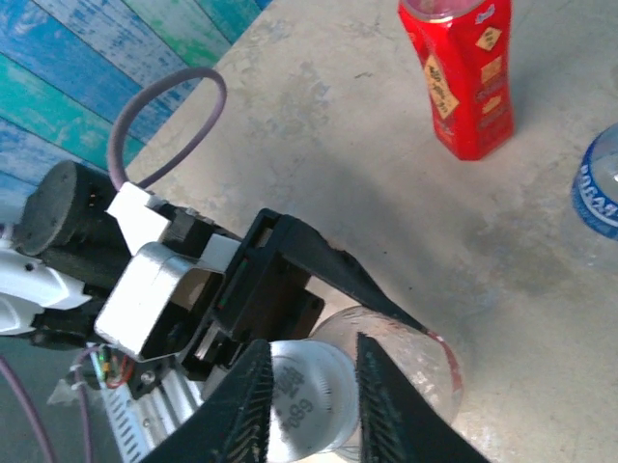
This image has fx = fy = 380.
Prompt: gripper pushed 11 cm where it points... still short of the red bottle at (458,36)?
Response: Yes.

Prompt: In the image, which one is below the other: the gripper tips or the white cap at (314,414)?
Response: The white cap at (314,414) appears below the gripper tips in the image.

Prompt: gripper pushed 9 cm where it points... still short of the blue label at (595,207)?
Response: Yes.

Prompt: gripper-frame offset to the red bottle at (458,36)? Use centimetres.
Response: The gripper should go 8.7 cm right, 7.2 cm up and 19.1 cm forward.

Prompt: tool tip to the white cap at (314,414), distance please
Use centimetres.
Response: Something like 1.3 cm.

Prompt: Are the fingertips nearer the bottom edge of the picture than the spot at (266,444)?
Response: No.

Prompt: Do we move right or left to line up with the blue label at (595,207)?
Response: Right.

